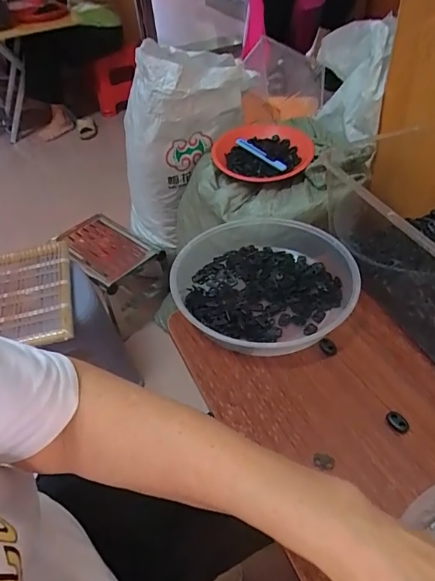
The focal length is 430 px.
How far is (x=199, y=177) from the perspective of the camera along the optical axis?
2.869ft

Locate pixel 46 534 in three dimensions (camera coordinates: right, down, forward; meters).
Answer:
(-0.148, 0.210, 0.371)

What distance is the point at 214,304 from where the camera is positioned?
21.51 inches

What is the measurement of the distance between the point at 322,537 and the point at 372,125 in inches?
33.37

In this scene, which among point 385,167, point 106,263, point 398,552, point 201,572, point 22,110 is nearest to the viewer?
point 398,552

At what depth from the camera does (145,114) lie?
892 millimetres

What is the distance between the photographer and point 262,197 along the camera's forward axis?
804 millimetres

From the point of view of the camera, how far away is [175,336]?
52.0cm

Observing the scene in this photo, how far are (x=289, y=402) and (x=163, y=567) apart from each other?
0.236 metres

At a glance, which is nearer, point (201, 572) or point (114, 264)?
point (201, 572)

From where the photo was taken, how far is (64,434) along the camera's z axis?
0.971ft

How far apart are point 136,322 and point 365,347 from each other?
0.835m

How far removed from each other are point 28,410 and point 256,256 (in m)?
0.401

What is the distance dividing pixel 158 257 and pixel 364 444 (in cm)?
86.6

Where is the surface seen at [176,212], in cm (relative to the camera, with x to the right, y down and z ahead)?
(-10.0, -19.0, 105.4)

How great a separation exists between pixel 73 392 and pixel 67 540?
185 mm

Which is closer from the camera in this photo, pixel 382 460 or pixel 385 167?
pixel 382 460

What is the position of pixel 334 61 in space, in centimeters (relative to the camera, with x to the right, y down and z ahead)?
(28.5, -55.8, 105.3)

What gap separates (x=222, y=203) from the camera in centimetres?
80.9

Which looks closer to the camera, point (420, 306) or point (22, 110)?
point (420, 306)

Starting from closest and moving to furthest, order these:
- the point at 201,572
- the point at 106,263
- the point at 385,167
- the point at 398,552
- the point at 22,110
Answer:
the point at 398,552 → the point at 201,572 → the point at 385,167 → the point at 106,263 → the point at 22,110

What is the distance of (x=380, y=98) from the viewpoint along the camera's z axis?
863 millimetres

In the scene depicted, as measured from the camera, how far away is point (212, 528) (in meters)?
0.493
